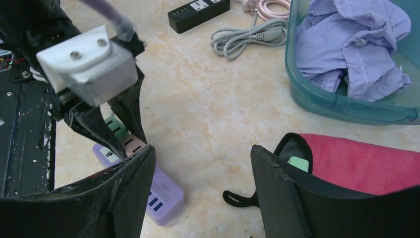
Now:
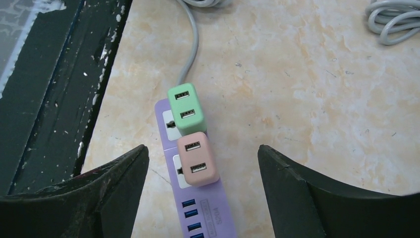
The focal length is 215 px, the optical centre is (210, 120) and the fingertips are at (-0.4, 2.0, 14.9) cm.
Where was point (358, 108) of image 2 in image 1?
[230, 100]
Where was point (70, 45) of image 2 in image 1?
[15, 146]
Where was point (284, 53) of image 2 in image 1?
[173, 89]
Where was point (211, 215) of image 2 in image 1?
[161, 189]
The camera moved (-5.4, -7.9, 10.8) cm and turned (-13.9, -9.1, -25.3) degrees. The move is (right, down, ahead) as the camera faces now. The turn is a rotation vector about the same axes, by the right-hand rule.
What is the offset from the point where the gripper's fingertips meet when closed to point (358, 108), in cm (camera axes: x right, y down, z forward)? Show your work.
In image 1: (230, 100)
Lens distortion: small
With the camera's turn undone = (230, 100) rotated by (13.9, 9.1, 25.3) degrees = (285, 65)
Shift in x = 285 - 358 = -73 px
Pixels from centre = 285 - 210 = 75 px
Depth = (focal length × move right - pixels from centre × move ahead) / shift = (215 × (-5.4) - 75 × 10.8) / (-73) = (-1161 - 810) / (-73) = -1971 / (-73) = 27.0 cm
Right of the camera ≈ 18.9 cm
Down from the camera ≈ -1.5 cm
Offset = (right, down, depth) - fingertips = (18.9, -1.5, 27.0) - (-0.4, 2.0, 14.9) = (19.3, -3.5, 12.1) cm
Between the fingers? no
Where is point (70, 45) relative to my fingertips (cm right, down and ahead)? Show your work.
In image 1: (15, 146)
Lens distortion: small
With the camera's turn undone = (15, 146) rotated by (13.9, 9.1, 25.3) degrees = (80, 22)
Shift in y = 22 - 45 = -23 px
Pixels from centre = 22 - 120 = -98 px
Depth = (focal length × move down - pixels from centre × move ahead) / shift = (215 × (-7.9) - (-98) × 10.8) / (-23) = (-1698.5 - (-1058.4)) / (-23) = -640.1 / (-23) = 27.8 cm
Right of the camera ≈ -18.4 cm
Down from the camera ≈ -9.8 cm
Offset = (right, down, depth) - fingertips = (-18.4, -9.8, 27.8) - (-0.4, 2.0, 14.9) = (-18.0, -11.8, 12.9) cm
Between the fingers? no
